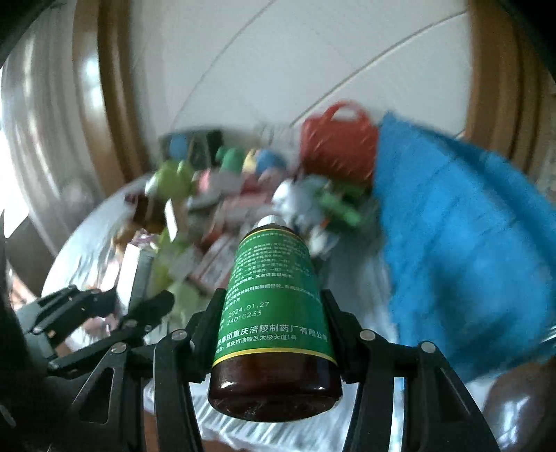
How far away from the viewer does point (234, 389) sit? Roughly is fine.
Roughly 6 centimeters.

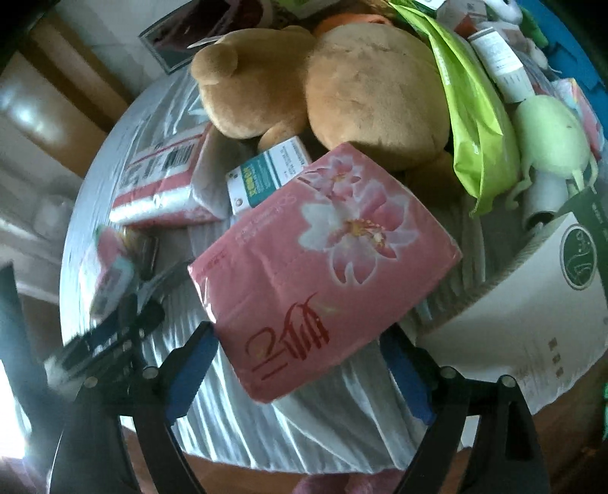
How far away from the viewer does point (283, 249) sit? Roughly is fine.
Roughly 11 centimeters.

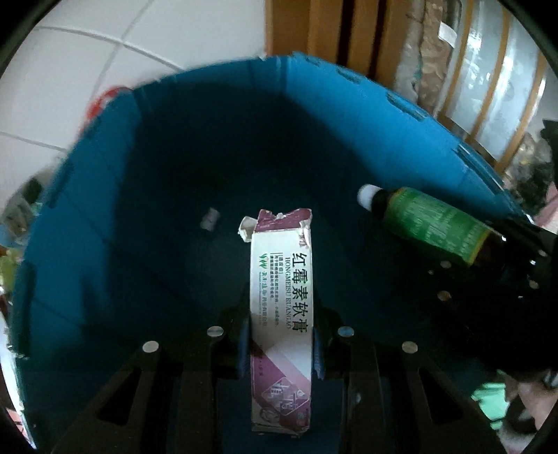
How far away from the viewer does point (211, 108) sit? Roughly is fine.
Roughly 39 centimeters.

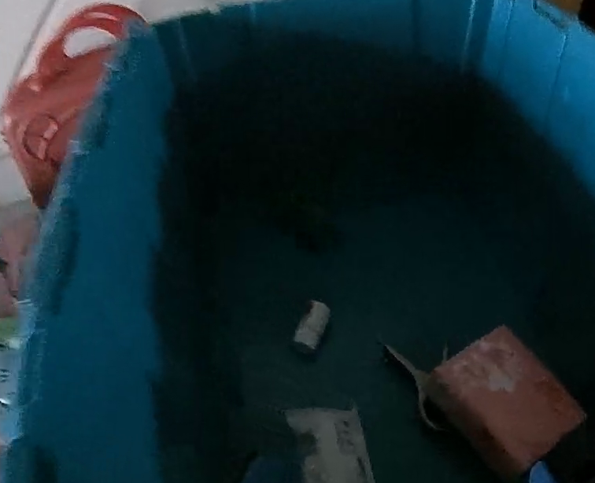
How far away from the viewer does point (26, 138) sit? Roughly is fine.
Roughly 58 centimeters.

